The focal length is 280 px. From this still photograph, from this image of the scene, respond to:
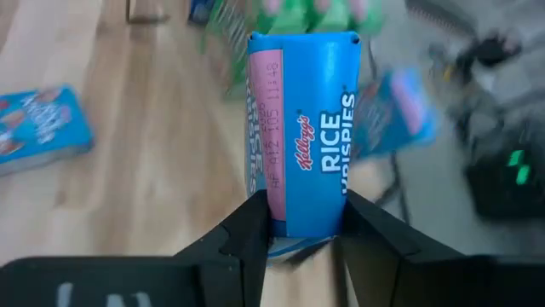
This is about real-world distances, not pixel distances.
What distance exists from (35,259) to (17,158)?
344 mm

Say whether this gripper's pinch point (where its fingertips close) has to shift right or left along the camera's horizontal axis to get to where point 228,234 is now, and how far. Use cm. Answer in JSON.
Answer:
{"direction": "left", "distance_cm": 2.2}

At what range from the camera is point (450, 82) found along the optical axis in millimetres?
2649

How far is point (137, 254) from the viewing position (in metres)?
0.346

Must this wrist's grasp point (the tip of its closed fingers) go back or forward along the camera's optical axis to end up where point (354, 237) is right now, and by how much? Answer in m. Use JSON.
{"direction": "back", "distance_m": 0.024}

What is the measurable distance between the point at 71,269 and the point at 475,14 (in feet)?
14.445

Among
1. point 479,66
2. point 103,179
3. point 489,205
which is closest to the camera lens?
point 103,179

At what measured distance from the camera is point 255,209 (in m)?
0.085

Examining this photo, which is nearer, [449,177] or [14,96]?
[14,96]

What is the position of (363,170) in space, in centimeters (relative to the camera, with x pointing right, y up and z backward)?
(12.1, -2.2, -38.0)

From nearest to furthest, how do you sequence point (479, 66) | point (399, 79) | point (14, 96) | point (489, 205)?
point (399, 79) < point (14, 96) < point (489, 205) < point (479, 66)

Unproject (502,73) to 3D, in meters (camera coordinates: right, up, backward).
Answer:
(2.319, 0.821, -2.792)

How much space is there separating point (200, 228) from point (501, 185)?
250.2 centimetres

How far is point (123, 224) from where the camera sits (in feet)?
1.142

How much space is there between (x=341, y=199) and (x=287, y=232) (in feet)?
0.069

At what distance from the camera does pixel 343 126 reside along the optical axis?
87 millimetres

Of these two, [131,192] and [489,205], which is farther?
[489,205]

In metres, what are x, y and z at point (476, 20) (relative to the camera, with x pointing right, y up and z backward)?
(2.405, 1.601, -3.273)

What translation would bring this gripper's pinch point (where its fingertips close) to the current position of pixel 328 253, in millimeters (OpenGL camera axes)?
(83, -154, -373)

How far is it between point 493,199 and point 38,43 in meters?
2.671

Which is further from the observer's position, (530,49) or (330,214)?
(530,49)

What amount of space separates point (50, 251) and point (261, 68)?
35.6cm

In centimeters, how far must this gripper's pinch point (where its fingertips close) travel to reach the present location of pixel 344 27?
20.1

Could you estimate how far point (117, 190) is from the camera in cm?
35.6

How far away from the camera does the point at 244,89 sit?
297 mm

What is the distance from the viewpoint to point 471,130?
2575mm

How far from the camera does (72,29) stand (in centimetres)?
38.7
